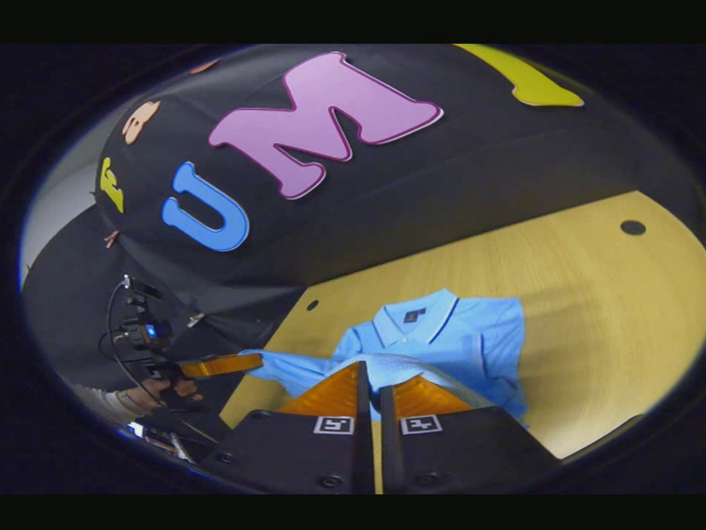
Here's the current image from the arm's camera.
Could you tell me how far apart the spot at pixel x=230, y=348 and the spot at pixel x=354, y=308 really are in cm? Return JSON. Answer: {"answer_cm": 71.8}
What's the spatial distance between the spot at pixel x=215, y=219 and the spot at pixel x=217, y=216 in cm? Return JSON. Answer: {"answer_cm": 2.0}
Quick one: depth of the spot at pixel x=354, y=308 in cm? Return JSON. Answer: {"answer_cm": 59.9}
